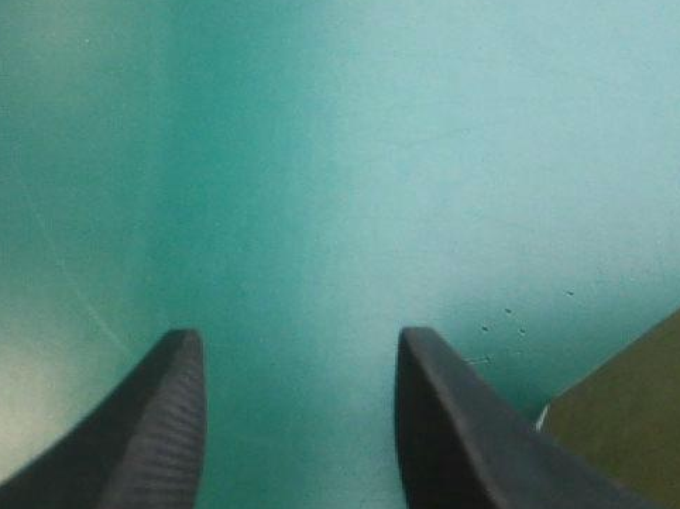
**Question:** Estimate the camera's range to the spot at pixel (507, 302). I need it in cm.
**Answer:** 31.9

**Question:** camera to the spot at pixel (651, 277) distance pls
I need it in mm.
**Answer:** 324

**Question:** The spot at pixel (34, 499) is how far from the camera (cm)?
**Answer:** 7.0

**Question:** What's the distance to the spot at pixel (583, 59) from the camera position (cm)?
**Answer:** 33.8

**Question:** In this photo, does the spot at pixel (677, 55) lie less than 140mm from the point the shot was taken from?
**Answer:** no

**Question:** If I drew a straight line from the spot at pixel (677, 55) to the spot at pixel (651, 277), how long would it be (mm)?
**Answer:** 109

